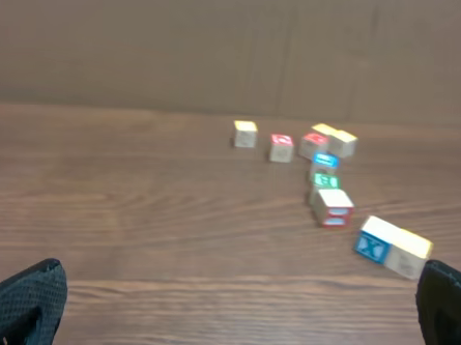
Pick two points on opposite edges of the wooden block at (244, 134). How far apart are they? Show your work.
Physical span ≈ 3.9 cm
Edge pixels: (244, 147), (246, 121)
Span in the image = √((246 − 244)² + (147 − 121)²) = 26 px
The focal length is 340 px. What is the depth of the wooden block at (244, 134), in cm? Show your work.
Depth = focal length × physical span ÷ span in the image = 340 × 3.9 ÷ 26 = 51.0 cm
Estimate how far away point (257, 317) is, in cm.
27.2
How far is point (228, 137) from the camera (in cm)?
54.0
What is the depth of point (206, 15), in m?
0.53
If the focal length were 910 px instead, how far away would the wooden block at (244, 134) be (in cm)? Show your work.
Depth = focal length × physical span ÷ span in the image = 910 × 3.9 ÷ 26 = 136.5 cm
